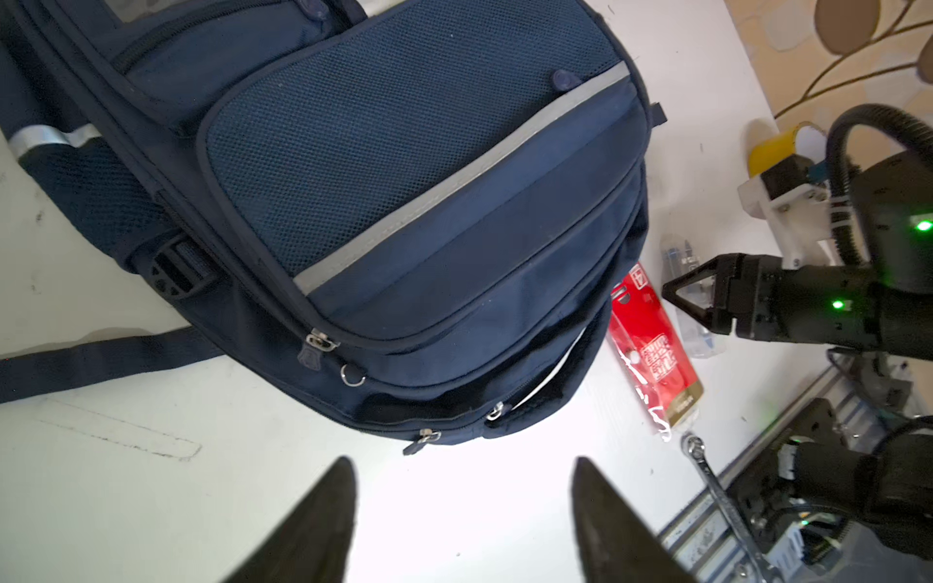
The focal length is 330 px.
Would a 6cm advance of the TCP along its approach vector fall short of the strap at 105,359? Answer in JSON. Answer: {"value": true}
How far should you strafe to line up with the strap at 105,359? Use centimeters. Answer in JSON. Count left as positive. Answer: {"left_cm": 22.5}
